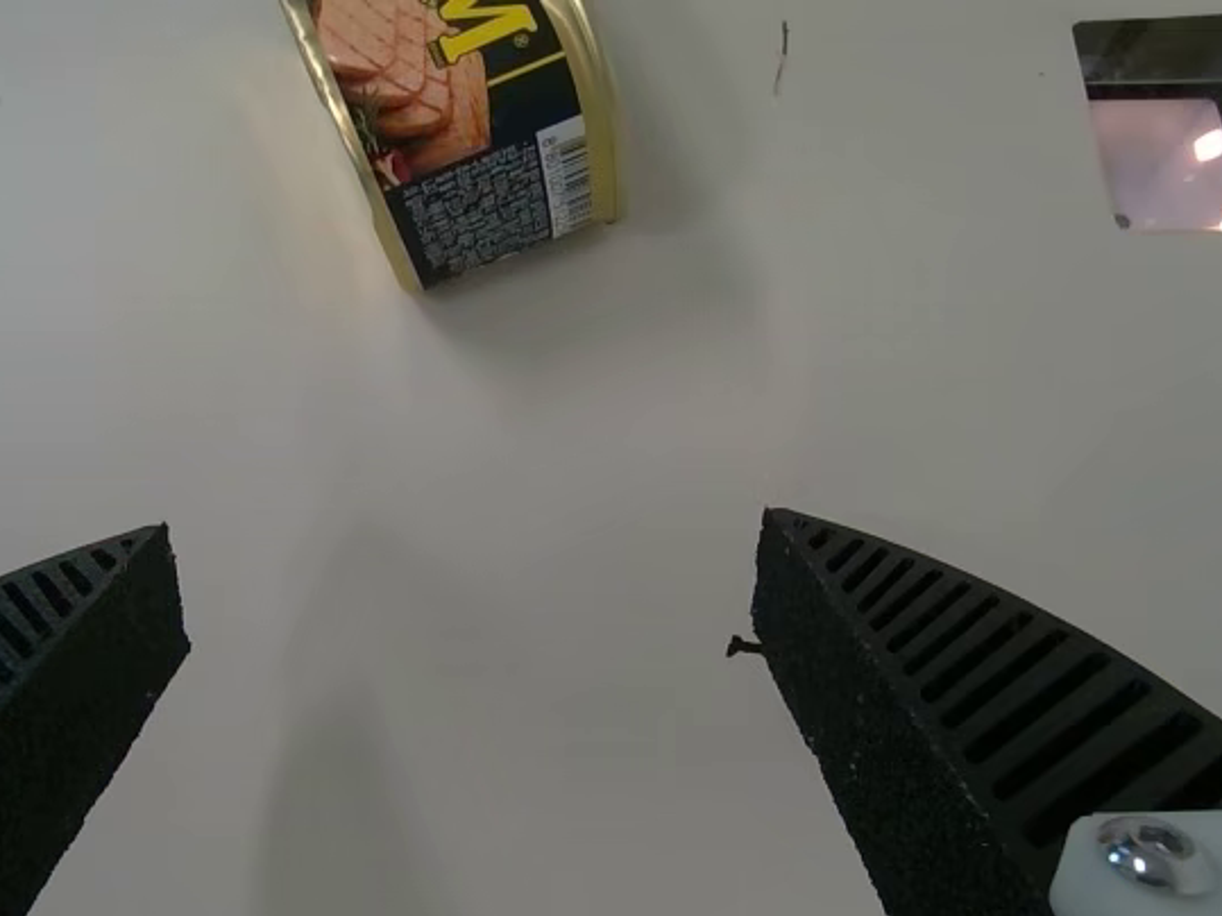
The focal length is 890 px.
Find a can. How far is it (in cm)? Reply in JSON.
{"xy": [472, 107], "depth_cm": 16.0}
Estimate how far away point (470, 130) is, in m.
0.162
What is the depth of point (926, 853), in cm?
7.8
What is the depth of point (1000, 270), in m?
0.193
